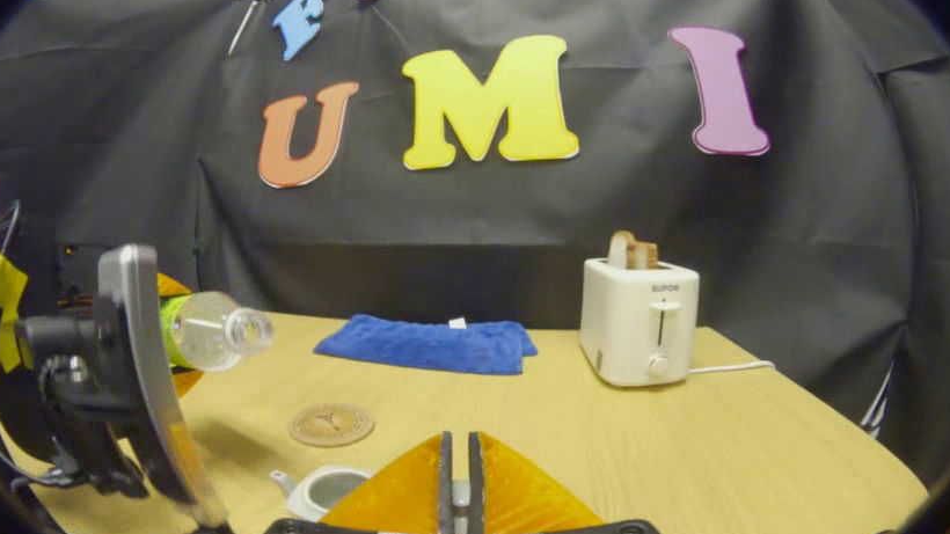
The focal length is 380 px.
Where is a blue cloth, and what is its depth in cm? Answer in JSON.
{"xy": [481, 349], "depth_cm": 61.7}
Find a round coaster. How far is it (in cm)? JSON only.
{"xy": [331, 424], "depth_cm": 37.9}
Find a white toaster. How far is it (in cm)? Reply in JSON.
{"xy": [641, 302], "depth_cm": 41.7}
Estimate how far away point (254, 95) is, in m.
0.943
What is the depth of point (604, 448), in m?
0.316
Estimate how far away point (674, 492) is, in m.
0.229
